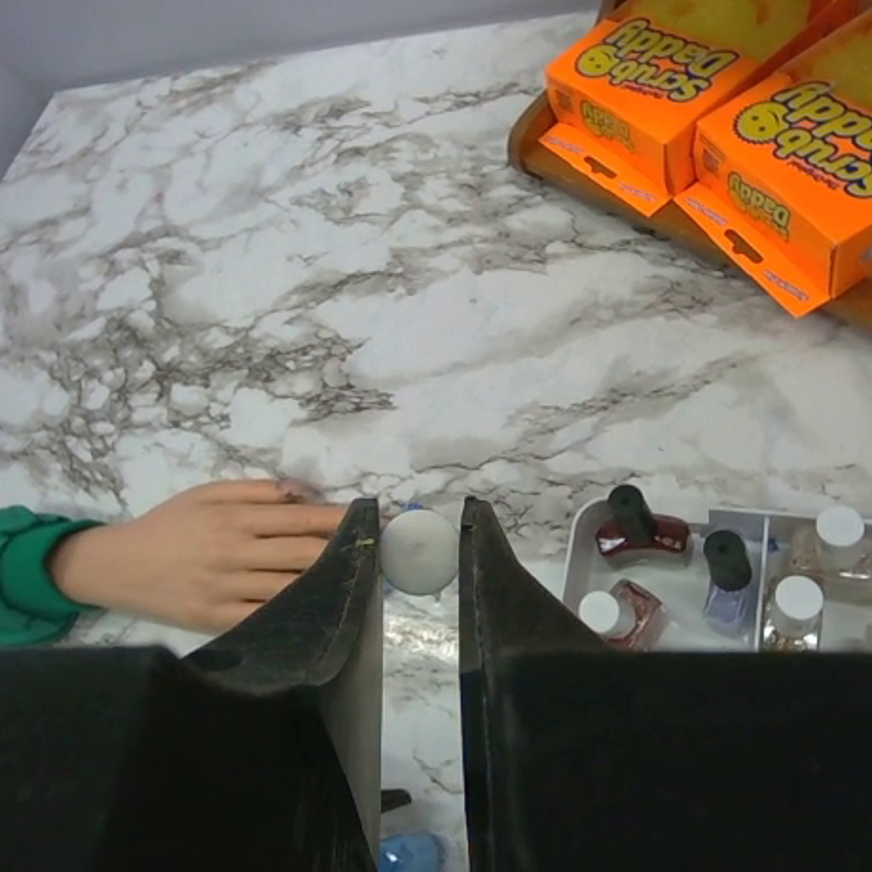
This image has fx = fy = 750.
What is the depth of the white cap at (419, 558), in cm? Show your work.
Actual size ≈ 1.6 cm
Edges: (419, 508), (419, 594)
Apparent size = 594 - 508 = 86 px
Distance = focal length × actual size / apparent size = 750 × 1.6 / 86 = 14.0 cm
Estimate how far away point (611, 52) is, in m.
0.414
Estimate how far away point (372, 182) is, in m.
0.540
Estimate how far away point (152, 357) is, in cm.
54.8
